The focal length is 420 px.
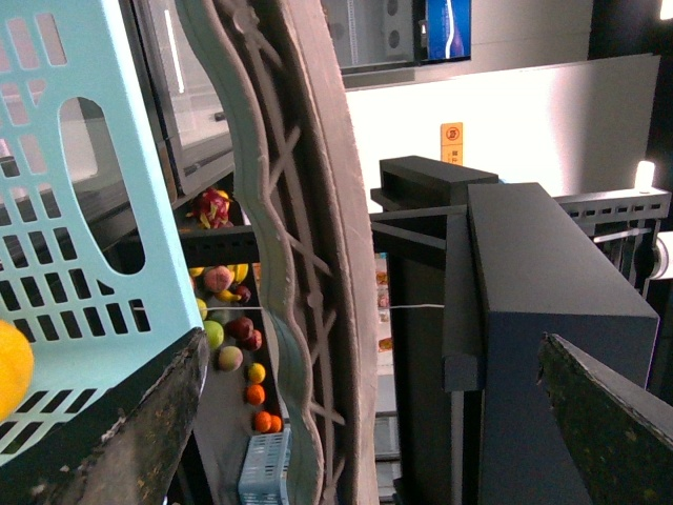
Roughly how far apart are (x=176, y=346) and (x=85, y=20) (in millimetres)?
227

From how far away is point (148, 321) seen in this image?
0.933 ft

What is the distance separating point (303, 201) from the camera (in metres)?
0.087

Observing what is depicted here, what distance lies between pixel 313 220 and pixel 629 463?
7.3 cm

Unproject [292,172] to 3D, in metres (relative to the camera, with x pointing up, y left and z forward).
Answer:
(0.017, 0.009, 0.084)

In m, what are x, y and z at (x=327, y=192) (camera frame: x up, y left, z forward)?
(0.013, 0.002, 0.086)

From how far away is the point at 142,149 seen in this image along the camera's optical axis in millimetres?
254

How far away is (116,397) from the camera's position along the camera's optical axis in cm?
7.4

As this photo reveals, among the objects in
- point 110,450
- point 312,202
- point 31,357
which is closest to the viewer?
point 110,450

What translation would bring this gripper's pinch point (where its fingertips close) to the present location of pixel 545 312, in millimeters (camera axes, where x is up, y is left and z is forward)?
(-15, -126, 167)

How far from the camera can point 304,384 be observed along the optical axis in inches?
3.69

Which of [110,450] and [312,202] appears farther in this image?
[312,202]

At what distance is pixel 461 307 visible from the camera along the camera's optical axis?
36.3cm

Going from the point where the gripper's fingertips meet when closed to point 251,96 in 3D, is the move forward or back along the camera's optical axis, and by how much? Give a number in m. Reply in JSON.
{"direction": "back", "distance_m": 0.025}

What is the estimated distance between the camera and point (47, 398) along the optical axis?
26.4cm

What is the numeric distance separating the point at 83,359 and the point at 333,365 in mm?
266

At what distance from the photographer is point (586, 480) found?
0.084m

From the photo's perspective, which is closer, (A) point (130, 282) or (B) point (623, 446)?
(B) point (623, 446)

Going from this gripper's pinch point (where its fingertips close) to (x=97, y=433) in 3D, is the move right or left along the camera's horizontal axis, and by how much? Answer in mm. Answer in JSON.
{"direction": "left", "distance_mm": 46}

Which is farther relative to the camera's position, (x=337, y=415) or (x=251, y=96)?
(x=337, y=415)

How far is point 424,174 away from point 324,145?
814mm

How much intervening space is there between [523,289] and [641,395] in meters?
0.239

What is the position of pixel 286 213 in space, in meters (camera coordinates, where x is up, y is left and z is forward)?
(0.009, 0.010, 0.087)

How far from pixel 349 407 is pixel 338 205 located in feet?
0.159

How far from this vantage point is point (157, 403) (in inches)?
3.00

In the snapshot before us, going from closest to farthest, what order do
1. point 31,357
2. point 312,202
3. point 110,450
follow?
1. point 110,450
2. point 312,202
3. point 31,357

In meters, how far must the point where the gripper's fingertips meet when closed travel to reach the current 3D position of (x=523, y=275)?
0.259
